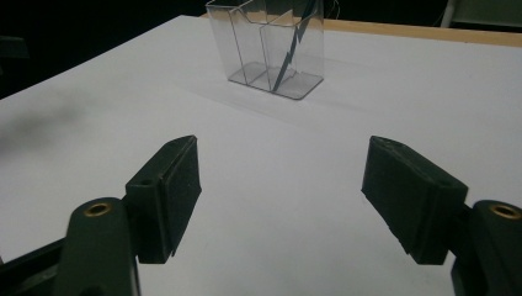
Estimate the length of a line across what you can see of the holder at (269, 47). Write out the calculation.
Actual size ≈ 13.3 cm
Edge pixels: (219, 49), (323, 49)
Apparent size = 323 - 219 = 104 px
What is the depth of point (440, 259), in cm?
7.5
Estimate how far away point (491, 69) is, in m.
0.294
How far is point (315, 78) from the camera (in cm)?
31.5
